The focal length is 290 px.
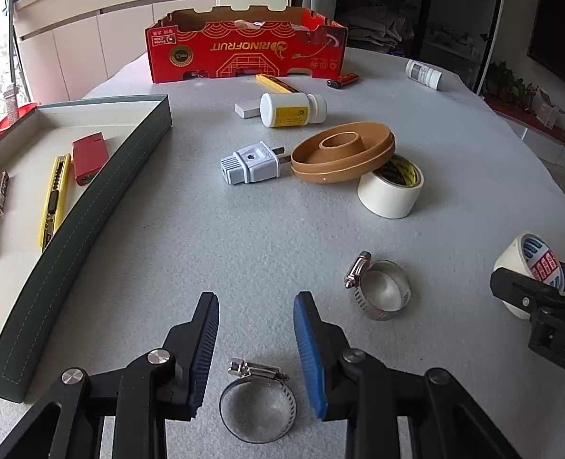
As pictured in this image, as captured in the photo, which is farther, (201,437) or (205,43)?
(205,43)

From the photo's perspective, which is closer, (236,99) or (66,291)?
(66,291)

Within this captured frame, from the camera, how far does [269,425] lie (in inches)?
4.51

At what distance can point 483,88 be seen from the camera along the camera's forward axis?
1288 mm

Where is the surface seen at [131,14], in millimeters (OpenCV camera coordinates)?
(-616, -923, 868)

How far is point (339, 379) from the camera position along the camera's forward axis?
7.5cm

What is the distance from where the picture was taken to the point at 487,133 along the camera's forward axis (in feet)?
1.208

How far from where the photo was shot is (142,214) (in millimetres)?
195

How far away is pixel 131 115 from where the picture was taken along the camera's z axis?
0.266 meters

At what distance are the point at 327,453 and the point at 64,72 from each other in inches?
66.94

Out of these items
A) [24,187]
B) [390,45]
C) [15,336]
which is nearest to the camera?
[15,336]

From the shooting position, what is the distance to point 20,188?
19.3 cm

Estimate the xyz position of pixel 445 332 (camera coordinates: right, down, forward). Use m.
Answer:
(0.103, 0.063, 0.154)

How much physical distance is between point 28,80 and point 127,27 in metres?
0.745

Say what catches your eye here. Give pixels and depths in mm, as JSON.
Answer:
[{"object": "tray", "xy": [82, 227], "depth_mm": 154}, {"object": "fallen hose clamp", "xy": [258, 405], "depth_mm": 120}]

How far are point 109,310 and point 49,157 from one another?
20.7cm

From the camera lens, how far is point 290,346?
0.473ft

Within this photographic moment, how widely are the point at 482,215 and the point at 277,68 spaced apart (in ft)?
1.104
